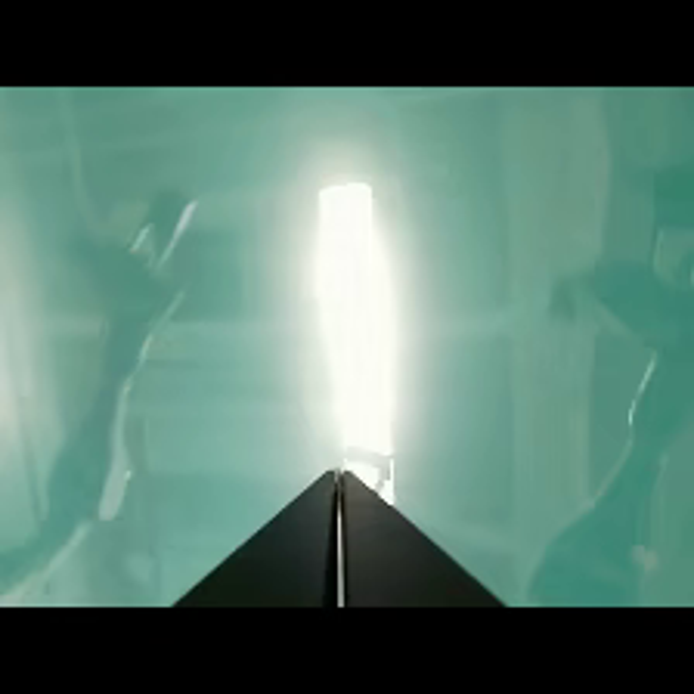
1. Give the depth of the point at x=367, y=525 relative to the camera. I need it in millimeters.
133 mm
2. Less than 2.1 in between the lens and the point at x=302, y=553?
no
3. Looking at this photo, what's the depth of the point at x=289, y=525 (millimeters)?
133 mm
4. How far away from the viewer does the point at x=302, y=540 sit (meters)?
0.126 m
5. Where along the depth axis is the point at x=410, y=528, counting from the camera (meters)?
0.131 m
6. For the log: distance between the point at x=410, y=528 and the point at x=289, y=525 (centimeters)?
2.2 cm
